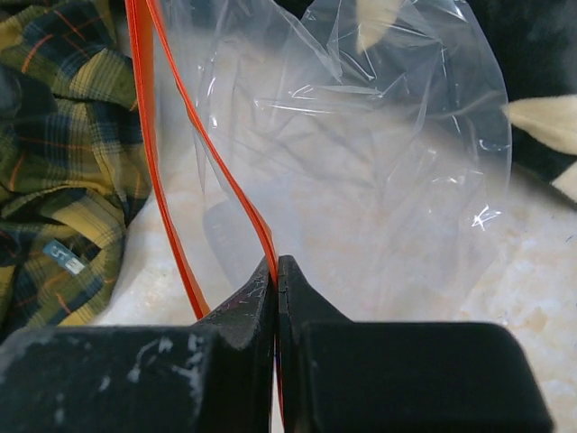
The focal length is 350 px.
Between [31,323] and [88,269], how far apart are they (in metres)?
0.06

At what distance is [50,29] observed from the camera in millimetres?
320

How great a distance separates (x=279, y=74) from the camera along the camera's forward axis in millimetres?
373

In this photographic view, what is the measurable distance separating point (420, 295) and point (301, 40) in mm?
273

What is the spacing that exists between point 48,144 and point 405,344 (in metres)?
0.33

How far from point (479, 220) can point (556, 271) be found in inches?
2.87

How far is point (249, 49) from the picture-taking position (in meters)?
0.38

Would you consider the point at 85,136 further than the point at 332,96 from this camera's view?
No

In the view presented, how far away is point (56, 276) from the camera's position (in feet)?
1.05

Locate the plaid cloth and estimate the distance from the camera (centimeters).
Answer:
(62,162), 29.8 centimeters

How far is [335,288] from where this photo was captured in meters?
0.30

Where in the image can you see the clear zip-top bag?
(361, 162)

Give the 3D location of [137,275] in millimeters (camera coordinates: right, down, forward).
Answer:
(-138, 51, 323)

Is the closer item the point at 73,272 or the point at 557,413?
the point at 557,413

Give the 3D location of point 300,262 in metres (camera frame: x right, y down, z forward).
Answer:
(0.011, 0.038, 0.314)

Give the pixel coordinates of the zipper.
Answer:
[143,117]

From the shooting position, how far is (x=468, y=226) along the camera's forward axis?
12.32 inches

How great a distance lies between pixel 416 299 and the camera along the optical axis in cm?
29.6

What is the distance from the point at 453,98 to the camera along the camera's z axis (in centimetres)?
29.6

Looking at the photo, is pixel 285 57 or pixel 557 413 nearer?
pixel 557 413

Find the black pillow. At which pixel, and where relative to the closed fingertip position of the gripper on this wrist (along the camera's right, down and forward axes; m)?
(542, 90), offset (0.185, -0.112, 0.100)
